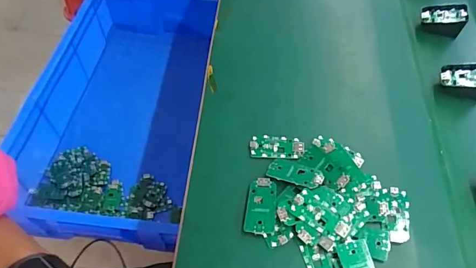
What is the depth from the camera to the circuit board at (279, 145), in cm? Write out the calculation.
Opposite edges: (248, 146), (304, 148)
Actual size parallel to the image plane ≈ 6.7 cm
Size in the image = √((304 - 248)² + (148 - 146)²) = 56 px
Focal length ≈ 380 px
Distance from the camera = focal length × actual size / size in the image = 380 × 6.7 / 56 = 45.5 cm
